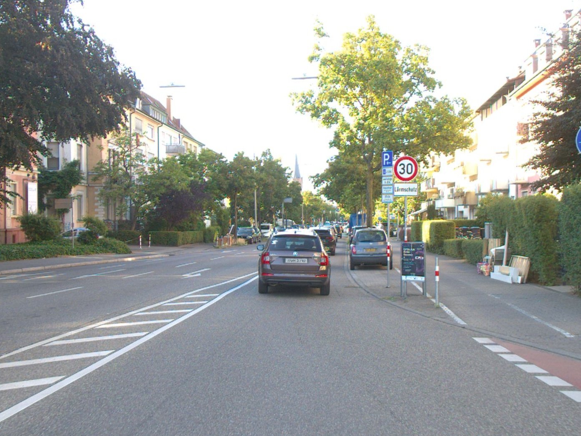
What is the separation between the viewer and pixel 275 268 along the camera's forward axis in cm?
1525

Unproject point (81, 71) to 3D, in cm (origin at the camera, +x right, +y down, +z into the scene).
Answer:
(-836, -558, 2713)

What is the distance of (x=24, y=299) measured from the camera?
15.5 meters

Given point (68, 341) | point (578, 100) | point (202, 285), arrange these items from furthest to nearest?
1. point (578, 100)
2. point (202, 285)
3. point (68, 341)

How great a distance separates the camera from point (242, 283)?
757 inches

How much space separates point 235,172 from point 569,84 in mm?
43078

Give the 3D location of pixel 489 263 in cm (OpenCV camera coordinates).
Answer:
(666, 146, 2249)

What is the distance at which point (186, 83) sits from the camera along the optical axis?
3242cm

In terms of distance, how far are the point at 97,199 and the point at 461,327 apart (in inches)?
1828

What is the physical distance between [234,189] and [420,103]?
1359 inches

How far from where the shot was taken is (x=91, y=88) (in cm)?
2660

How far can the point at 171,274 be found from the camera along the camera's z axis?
74.9ft

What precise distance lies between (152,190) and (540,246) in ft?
126

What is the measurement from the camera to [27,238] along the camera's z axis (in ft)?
125

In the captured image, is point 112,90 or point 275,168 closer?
point 112,90

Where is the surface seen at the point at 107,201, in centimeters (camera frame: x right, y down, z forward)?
(-1503, -130, 5545)

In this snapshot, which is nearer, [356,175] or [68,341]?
[68,341]

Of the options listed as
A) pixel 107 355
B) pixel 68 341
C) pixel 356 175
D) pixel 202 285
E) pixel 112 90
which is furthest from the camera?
pixel 356 175

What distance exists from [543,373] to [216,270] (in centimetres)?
1795

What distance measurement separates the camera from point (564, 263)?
16.1 metres

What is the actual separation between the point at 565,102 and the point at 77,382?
20.9 meters

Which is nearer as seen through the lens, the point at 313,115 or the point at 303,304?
the point at 303,304

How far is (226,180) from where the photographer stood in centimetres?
5855
